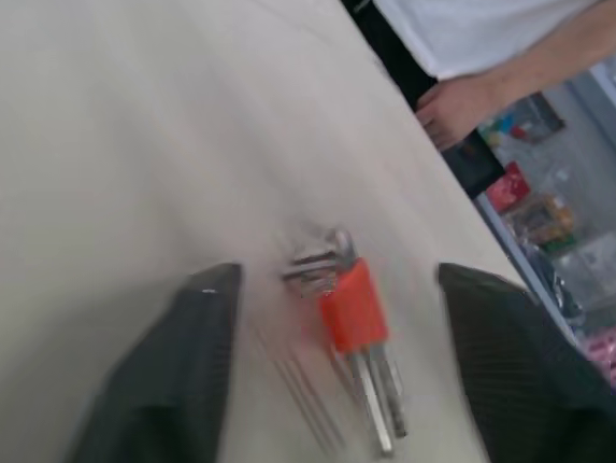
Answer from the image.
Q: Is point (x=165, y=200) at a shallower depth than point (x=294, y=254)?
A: Yes
